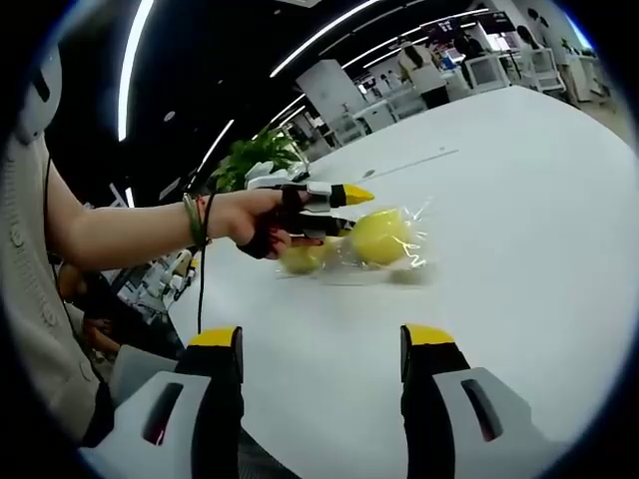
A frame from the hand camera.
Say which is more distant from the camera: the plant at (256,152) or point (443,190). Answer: the plant at (256,152)
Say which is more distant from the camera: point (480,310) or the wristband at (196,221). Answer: the wristband at (196,221)
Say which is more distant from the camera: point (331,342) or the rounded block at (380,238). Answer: the rounded block at (380,238)
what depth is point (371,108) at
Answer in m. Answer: approximately 2.612 metres
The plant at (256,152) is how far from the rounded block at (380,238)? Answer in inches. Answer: approximately 26.6 inches
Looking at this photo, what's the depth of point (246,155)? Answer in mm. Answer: approximately 735 millimetres
